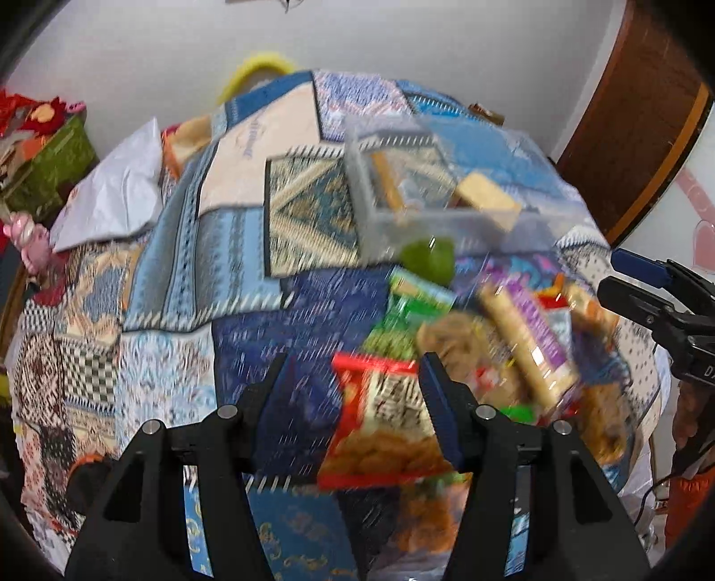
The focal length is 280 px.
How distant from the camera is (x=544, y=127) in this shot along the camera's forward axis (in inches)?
55.82

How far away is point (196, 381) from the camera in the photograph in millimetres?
196

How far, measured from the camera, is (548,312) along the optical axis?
19.6 centimetres

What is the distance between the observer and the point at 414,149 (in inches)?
13.71

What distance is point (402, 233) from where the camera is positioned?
8.57 inches

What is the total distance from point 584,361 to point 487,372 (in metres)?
0.169

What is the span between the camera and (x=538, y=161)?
0.278 m

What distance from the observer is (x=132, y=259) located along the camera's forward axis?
25.7cm

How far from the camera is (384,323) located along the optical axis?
8.07 inches

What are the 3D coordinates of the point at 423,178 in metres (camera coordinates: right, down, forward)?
(0.083, -0.141, 0.323)

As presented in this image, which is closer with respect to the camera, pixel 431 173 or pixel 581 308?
pixel 581 308

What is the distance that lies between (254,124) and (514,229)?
398mm

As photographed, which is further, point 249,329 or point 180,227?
point 180,227

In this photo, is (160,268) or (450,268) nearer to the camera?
(450,268)

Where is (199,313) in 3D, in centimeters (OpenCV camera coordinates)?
(-15.4, 2.4, 23.5)

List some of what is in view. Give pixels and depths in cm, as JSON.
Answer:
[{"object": "red packet", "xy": [380, 429], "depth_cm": 13.8}]

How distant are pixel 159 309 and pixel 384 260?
0.235 m

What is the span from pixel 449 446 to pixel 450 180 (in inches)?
13.05
